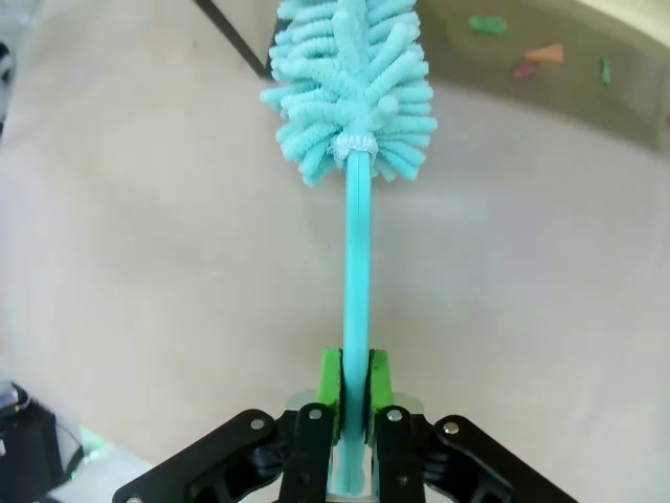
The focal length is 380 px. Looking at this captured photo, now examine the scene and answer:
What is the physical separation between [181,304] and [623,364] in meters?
0.38

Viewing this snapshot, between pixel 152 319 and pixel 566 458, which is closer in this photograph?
pixel 566 458

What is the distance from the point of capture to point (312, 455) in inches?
3.37

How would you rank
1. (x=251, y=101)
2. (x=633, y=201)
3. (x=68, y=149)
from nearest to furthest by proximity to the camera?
(x=633, y=201) → (x=251, y=101) → (x=68, y=149)

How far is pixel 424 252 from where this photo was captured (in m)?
0.27

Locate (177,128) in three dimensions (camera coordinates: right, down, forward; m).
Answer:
(-0.137, -0.123, 0.324)

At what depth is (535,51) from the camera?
0.23 m

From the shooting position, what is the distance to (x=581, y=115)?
22.6 cm

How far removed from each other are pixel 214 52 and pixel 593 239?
0.35 m

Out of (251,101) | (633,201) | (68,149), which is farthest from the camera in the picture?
(68,149)

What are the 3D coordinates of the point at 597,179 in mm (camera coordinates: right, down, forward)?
(200, -60, 227)

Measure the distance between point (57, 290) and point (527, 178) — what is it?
50.7cm

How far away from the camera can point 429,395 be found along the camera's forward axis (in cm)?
27.4

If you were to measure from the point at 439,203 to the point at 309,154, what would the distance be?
0.15 meters

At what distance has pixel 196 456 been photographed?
84mm

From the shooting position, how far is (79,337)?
38.4 cm

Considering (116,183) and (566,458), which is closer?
(566,458)

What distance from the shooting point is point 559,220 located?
0.24 m

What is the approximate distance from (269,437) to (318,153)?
0.320 ft

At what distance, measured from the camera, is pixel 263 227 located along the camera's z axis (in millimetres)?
304

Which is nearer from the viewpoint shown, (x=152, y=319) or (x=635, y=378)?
(x=635, y=378)

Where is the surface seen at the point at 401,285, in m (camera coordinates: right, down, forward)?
(0.056, 0.018, 0.275)
